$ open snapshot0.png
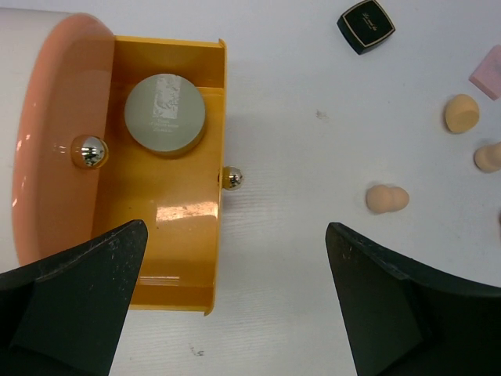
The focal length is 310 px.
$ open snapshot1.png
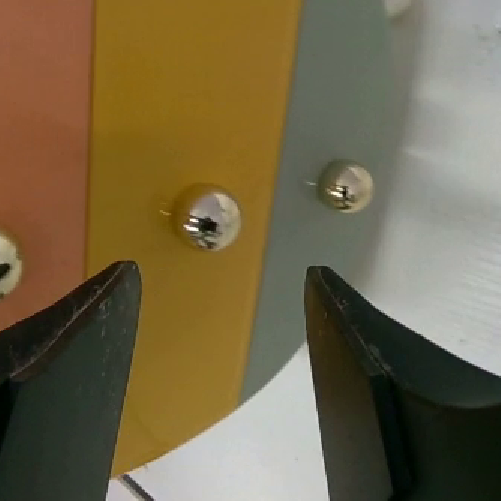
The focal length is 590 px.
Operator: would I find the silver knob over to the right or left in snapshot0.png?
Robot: left
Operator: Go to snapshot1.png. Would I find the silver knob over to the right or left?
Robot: right
